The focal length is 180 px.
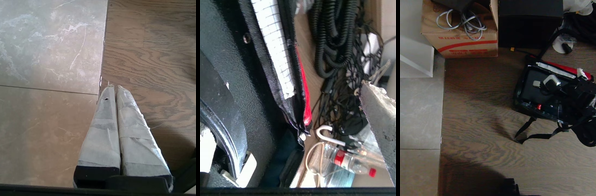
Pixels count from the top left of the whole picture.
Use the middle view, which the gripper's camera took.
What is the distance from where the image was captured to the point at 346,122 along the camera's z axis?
720 mm

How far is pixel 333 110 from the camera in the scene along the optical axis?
679 mm

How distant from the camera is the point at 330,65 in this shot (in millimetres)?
529

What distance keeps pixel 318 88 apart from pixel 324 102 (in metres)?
0.085

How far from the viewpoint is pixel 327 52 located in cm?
48.4

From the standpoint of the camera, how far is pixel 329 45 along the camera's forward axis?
1.546 ft

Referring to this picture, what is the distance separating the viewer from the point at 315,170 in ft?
2.339

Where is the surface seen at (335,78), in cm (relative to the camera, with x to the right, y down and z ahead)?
(12.1, -6.4, 59.4)

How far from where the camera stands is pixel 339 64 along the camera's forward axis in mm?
546

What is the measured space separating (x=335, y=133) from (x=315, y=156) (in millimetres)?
118

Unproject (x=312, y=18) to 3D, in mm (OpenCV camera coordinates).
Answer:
(32, -180, 403)

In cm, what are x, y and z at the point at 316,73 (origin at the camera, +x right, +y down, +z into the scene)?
(5.0, -6.9, 50.1)

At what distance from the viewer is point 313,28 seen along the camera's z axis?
16.35 inches

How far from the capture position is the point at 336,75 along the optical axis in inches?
23.26

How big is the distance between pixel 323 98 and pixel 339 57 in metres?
0.137
